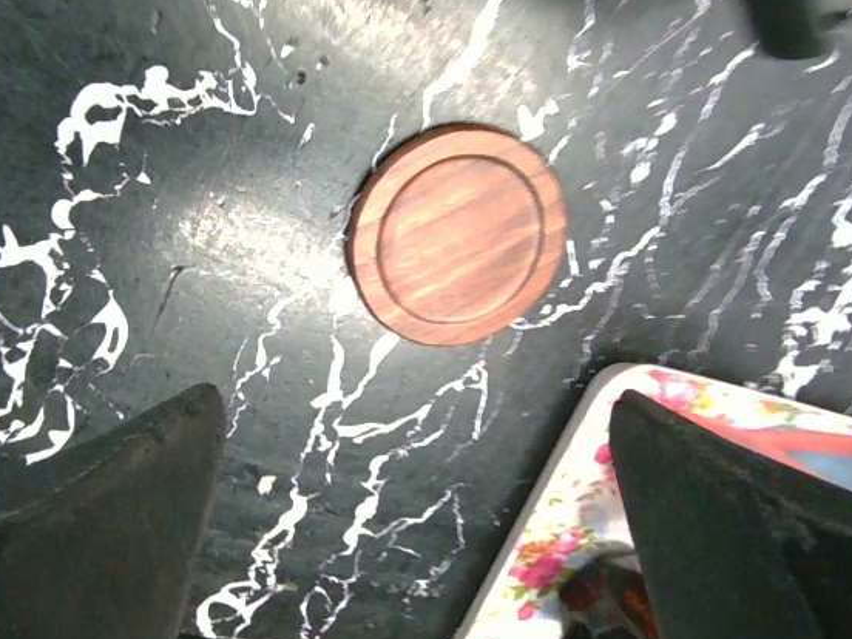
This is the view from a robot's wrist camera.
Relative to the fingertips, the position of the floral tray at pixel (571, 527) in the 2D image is lower.
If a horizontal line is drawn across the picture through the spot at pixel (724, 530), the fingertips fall above it.
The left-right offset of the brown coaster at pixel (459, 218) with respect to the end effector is 1.5 cm right.
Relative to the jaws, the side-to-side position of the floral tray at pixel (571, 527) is 8.0 cm right.
